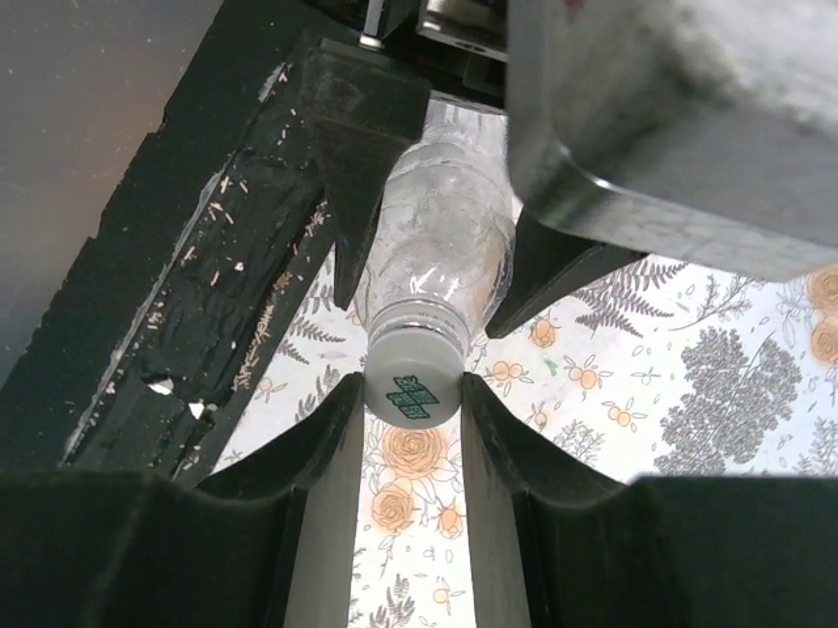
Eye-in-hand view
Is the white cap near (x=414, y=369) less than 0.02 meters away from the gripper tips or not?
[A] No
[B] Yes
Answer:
[B] Yes
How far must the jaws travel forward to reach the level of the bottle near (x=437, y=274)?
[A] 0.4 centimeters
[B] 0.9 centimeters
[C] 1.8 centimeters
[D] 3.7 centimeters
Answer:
[D] 3.7 centimeters
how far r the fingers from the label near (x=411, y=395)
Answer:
0.4 centimeters
